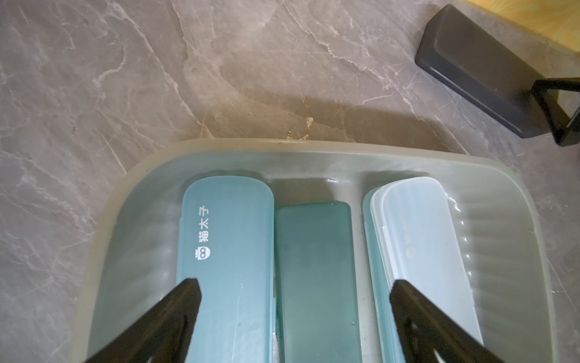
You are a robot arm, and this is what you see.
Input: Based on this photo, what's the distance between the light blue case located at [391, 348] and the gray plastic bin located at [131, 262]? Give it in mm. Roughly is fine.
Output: About 232 millimetres
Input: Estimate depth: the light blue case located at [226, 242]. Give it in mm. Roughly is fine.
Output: About 162 millimetres
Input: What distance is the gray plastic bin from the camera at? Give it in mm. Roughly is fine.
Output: About 137 millimetres
